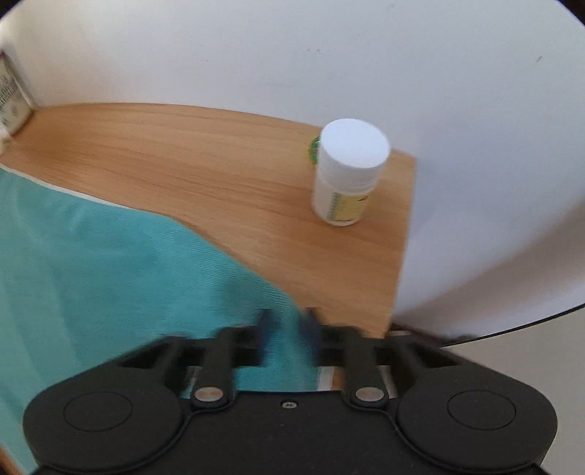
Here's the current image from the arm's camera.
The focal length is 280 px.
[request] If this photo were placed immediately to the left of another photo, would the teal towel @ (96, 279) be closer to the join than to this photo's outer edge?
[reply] No
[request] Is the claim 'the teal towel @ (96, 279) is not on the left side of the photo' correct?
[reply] No
